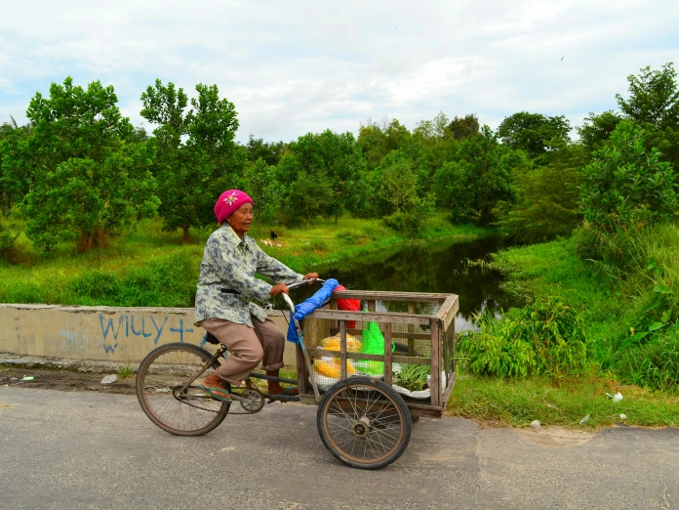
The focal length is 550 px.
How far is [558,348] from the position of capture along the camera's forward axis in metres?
5.87

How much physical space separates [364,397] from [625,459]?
69.4 inches

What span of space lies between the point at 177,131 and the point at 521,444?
70.1 feet

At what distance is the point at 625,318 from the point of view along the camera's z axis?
8636 millimetres

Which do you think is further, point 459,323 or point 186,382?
point 459,323

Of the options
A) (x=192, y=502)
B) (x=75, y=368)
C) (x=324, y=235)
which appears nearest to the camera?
(x=192, y=502)

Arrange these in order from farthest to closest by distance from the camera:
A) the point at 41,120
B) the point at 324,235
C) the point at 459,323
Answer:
the point at 324,235, the point at 41,120, the point at 459,323

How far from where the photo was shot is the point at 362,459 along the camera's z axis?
11.7 ft

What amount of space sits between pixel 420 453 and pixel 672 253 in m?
7.03

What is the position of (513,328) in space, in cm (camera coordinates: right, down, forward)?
(203, 86, 639)

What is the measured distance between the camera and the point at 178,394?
4232 millimetres

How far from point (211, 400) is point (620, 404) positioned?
323 cm

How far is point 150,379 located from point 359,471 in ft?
8.58

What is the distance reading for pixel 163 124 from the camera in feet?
73.7

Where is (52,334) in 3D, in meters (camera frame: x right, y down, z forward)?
(-3.20, 0.89, 6.26)

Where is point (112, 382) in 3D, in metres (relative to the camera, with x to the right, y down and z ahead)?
(-2.27, 1.28, 5.62)

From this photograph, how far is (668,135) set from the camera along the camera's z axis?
54.9 feet

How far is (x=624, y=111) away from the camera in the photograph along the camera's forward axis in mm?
18399

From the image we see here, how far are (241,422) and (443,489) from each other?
1.83 metres

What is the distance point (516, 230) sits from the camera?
108 feet

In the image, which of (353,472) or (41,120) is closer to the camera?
(353,472)

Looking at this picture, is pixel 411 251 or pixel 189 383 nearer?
pixel 189 383

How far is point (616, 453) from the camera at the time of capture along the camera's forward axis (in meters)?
3.68
